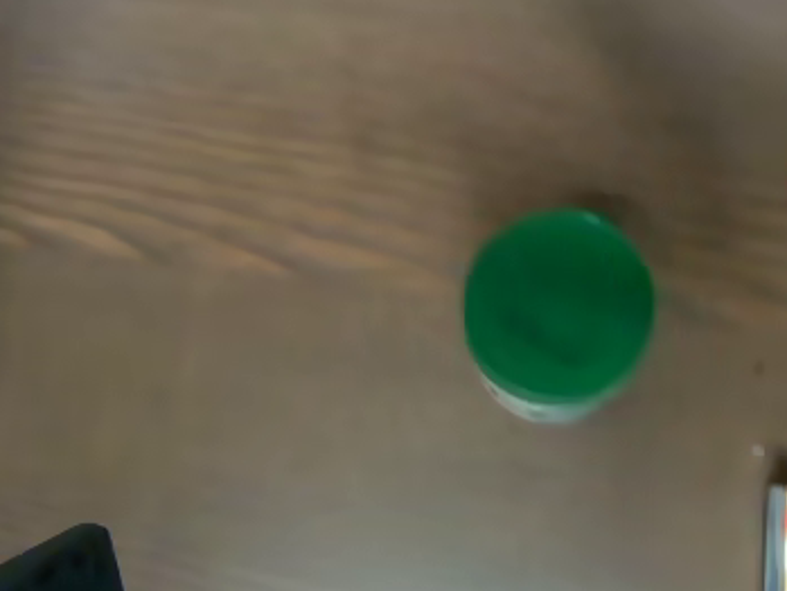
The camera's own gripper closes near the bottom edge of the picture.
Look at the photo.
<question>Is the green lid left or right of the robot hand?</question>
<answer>right</answer>
